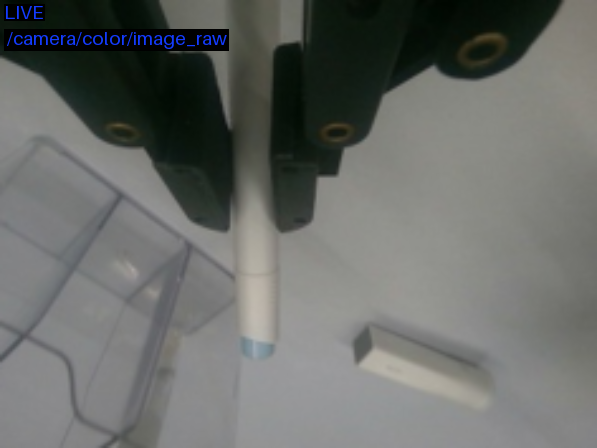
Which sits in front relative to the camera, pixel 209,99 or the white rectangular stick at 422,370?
Pixel 209,99.
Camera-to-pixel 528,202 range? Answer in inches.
7.7 inches.
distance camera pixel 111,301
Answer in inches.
5.7 inches.
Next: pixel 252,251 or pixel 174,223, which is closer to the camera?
Pixel 252,251.
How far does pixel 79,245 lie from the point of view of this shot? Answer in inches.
5.9 inches.
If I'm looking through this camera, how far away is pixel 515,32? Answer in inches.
2.0 inches.
